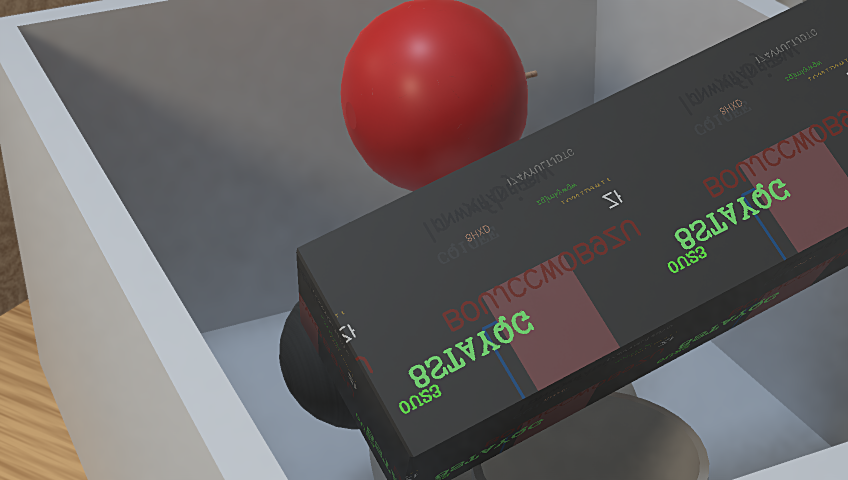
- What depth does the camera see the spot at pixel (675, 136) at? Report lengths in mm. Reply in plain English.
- It's 460mm away.
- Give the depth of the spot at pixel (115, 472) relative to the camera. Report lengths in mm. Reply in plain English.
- It's roughly 539mm from the lens.
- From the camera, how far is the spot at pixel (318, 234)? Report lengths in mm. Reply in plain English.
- Around 721mm.
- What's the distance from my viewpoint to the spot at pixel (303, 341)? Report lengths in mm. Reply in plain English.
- Estimated at 533mm.
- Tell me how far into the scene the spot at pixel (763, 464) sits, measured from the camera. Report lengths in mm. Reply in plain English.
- Roughly 621mm from the viewpoint.
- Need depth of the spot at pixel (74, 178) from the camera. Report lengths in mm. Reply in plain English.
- The spot at pixel (74, 178) sits about 494mm away.
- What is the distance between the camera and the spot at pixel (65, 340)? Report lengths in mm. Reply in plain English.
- Maybe 590mm.
